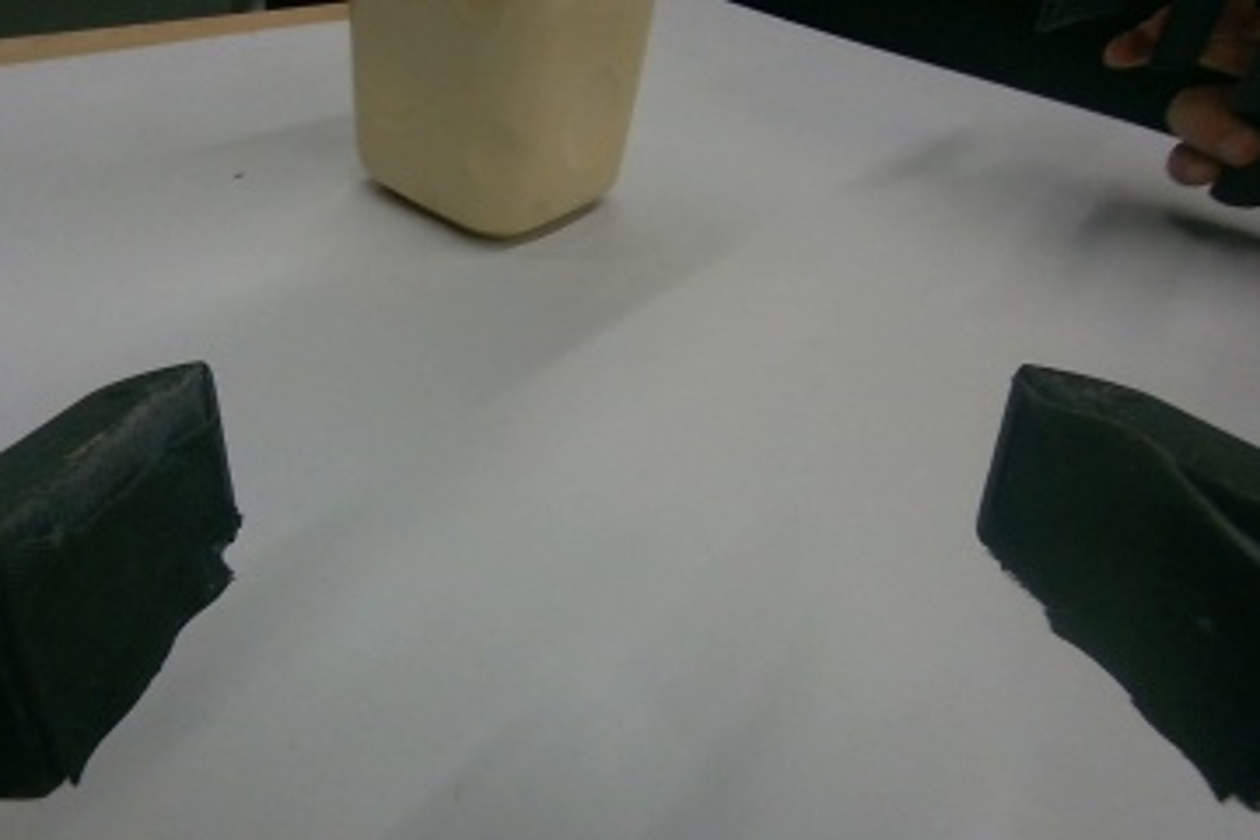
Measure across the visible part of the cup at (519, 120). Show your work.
Real size ≈ 9.5 cm
Edge pixels: (355, 120), (628, 120)
Size in pixels = 628 - 355 = 273 px
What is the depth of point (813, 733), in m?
0.140
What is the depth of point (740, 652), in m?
0.152
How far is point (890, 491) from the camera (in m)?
0.196
